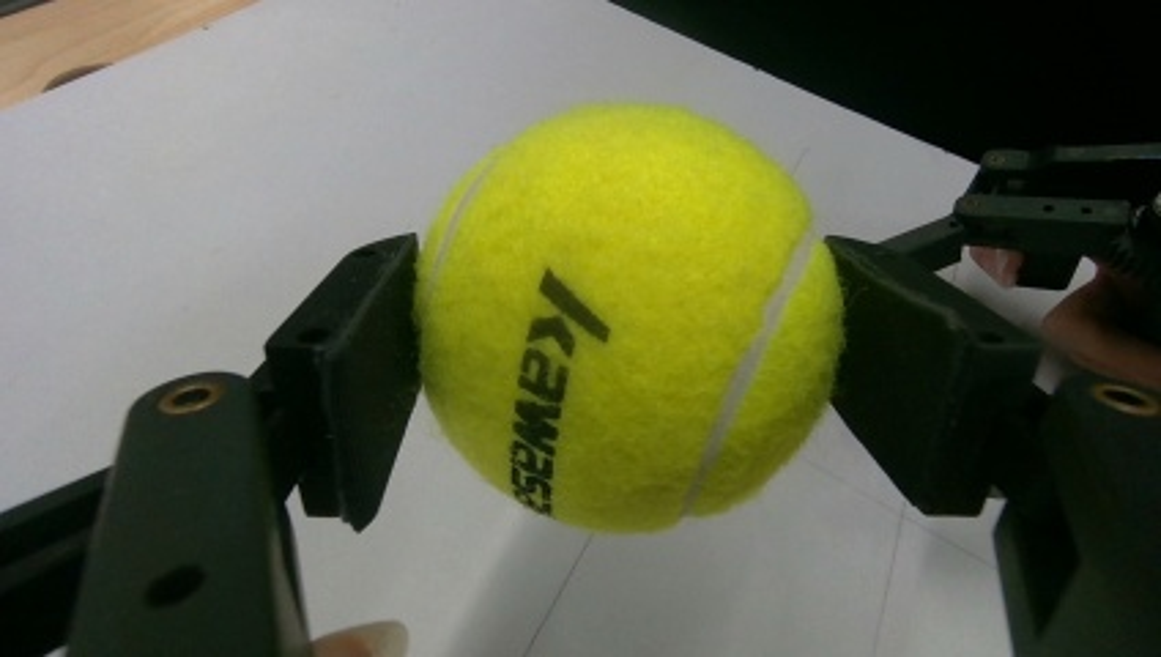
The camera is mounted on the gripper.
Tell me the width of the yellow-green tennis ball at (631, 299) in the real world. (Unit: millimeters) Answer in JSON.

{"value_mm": 64}

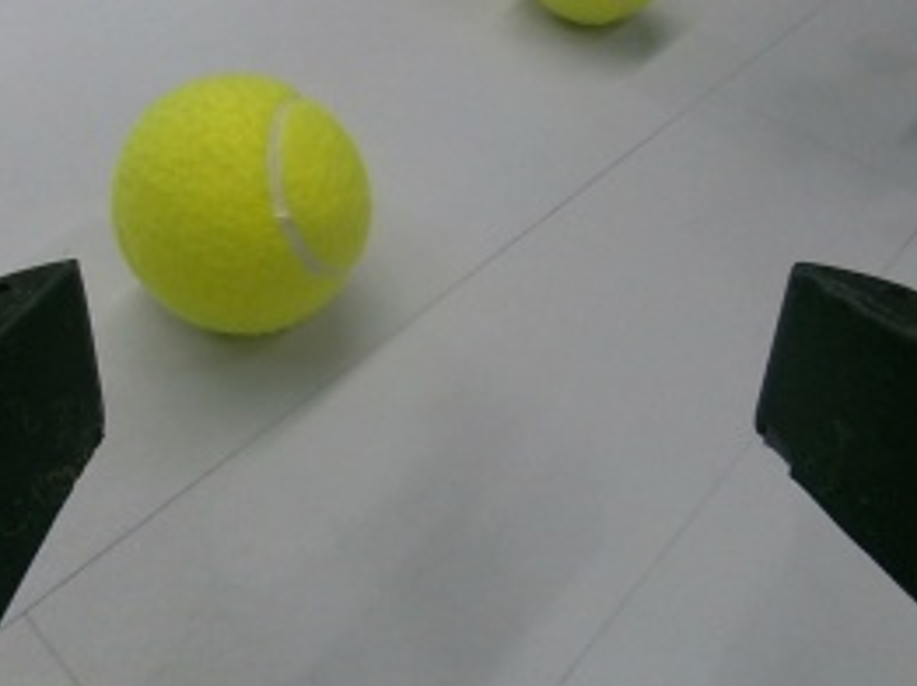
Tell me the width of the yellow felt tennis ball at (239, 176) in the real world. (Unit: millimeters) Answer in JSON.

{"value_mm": 63}

